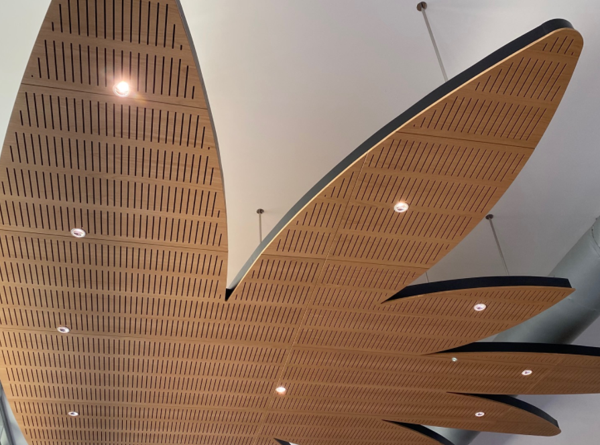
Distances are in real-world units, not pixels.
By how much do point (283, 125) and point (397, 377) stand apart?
11.9 ft

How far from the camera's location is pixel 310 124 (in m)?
6.62

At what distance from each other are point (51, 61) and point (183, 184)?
4.80ft

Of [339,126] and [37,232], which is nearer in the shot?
[37,232]

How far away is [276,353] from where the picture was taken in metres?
7.27

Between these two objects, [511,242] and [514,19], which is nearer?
[514,19]

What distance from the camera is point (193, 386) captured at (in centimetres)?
764

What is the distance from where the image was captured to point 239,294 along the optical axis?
6.35 metres

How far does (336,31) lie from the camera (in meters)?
5.84

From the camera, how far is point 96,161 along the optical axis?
495 centimetres

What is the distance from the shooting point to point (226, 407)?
8135 mm

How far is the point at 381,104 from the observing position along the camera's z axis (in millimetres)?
6481

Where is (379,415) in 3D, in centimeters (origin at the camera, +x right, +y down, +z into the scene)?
(112, 275, 863)

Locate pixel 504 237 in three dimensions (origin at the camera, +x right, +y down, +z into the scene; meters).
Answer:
(2.71, 0.20, 8.06)

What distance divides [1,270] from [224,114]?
109 inches

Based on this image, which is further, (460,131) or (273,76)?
(273,76)

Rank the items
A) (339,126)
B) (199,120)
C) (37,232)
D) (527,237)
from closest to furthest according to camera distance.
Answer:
(199,120) → (37,232) → (339,126) → (527,237)

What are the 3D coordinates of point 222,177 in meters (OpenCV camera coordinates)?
(-0.67, -0.39, 5.18)

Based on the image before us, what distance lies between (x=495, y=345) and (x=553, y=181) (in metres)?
2.12

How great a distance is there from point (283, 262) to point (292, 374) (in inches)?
88.2

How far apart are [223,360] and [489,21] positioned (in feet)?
15.7

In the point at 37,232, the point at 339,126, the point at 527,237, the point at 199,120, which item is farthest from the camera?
the point at 527,237

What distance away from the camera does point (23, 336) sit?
6701mm
